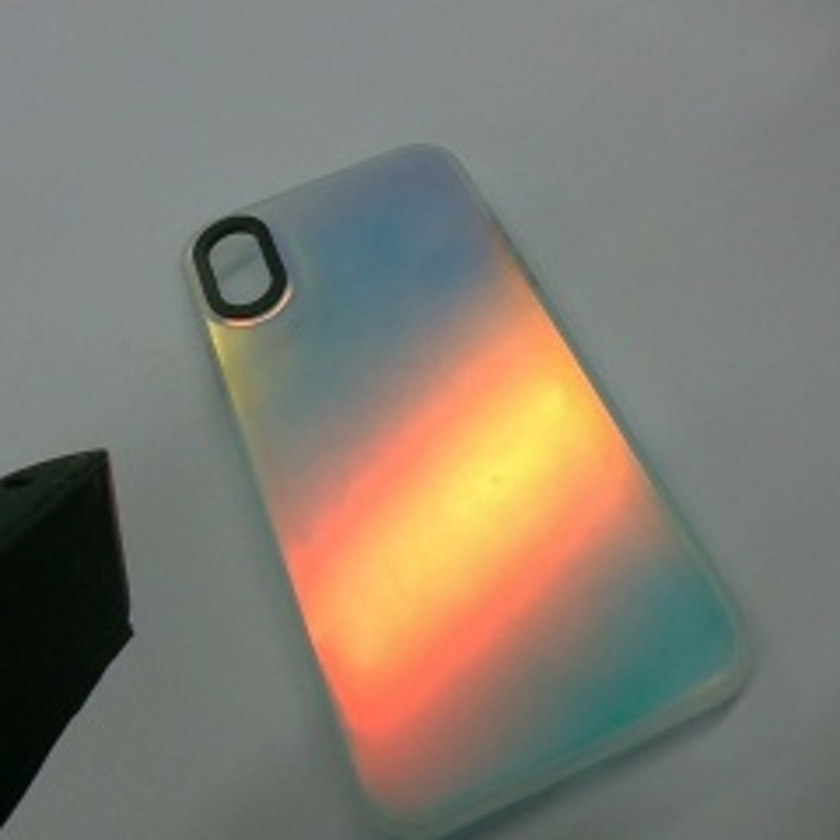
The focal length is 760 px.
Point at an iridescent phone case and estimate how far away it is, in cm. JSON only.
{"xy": [519, 617], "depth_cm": 14.6}
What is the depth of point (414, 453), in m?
0.165
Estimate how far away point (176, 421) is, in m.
0.176
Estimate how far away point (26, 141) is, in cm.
22.8
